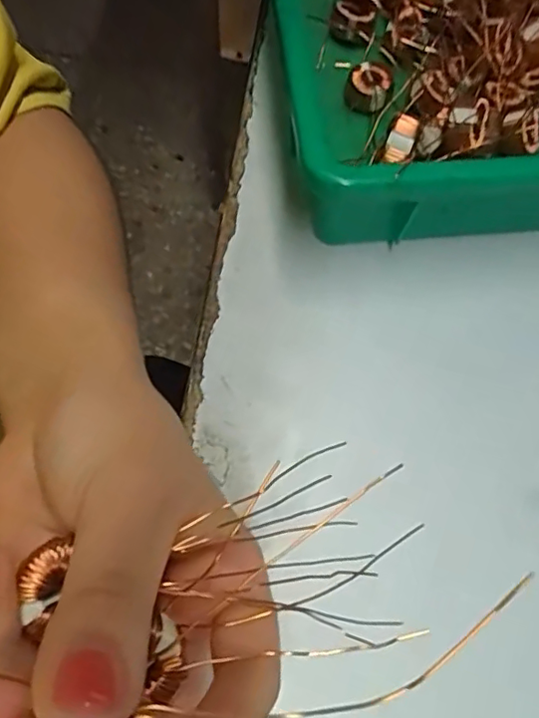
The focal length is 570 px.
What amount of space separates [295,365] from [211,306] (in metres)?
0.050

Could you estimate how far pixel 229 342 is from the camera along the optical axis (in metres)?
0.266

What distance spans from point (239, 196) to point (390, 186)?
9.4 centimetres

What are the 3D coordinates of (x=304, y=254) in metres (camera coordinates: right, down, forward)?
(0.019, -0.050, 0.287)

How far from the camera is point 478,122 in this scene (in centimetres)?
27.2

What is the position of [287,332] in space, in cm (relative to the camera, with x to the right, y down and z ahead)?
(1.0, -1.1, 26.8)

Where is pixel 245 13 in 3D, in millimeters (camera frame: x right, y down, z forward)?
(-28, -454, 789)

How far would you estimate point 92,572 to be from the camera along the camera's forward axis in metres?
0.119

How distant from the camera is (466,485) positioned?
242mm

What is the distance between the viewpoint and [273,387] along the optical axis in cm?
25.5

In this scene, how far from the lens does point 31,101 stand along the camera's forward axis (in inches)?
11.21

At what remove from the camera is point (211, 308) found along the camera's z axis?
272 mm

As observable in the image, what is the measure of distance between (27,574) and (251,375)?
14.5cm

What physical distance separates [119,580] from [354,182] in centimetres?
17.3

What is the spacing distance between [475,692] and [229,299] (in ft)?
0.646

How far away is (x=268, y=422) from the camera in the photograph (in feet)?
0.827

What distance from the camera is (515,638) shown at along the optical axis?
0.710 feet
